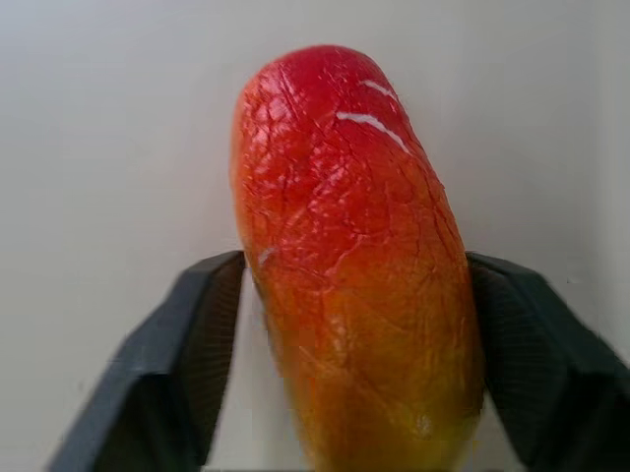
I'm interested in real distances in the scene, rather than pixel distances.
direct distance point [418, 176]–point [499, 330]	3.5 cm
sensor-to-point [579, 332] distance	6.4 cm
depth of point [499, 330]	7.5 cm
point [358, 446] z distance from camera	7.0 cm
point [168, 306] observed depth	7.1 cm
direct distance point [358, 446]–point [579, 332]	4.3 cm
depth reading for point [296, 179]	8.1 cm
